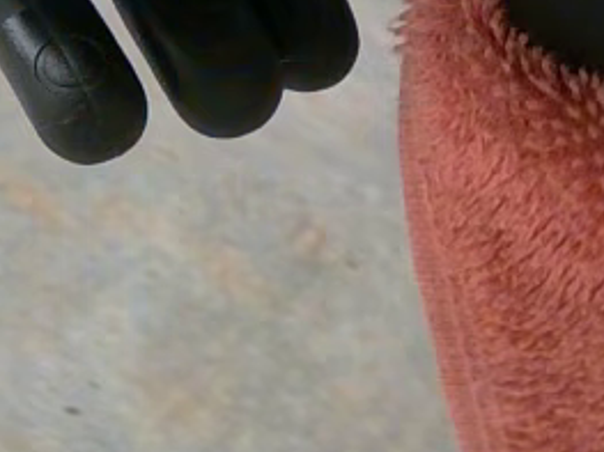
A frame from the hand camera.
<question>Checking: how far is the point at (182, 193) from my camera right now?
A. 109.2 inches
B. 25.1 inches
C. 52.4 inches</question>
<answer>B. 25.1 inches</answer>
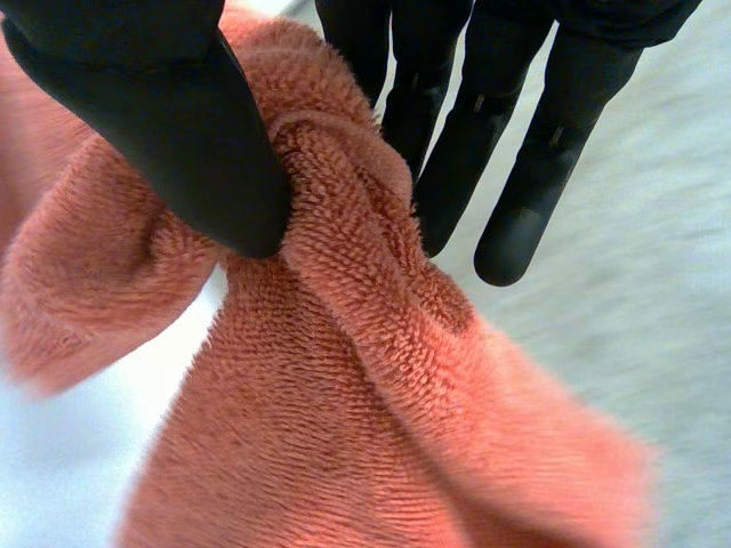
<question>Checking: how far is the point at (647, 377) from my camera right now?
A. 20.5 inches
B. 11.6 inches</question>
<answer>A. 20.5 inches</answer>
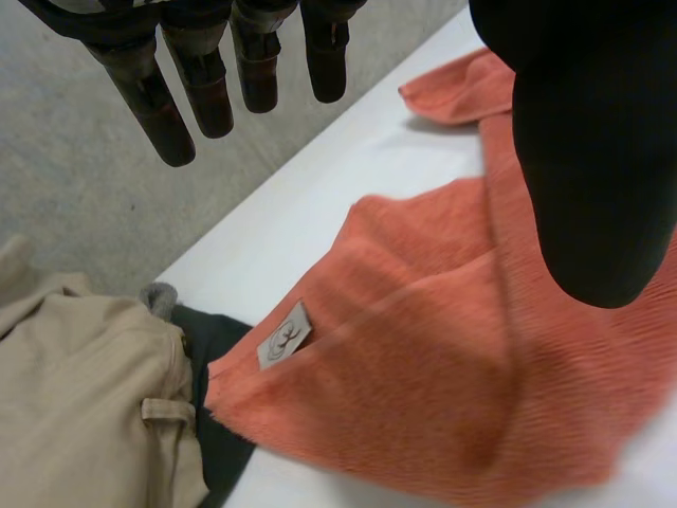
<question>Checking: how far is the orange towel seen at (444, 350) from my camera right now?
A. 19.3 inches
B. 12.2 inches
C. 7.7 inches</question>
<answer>C. 7.7 inches</answer>
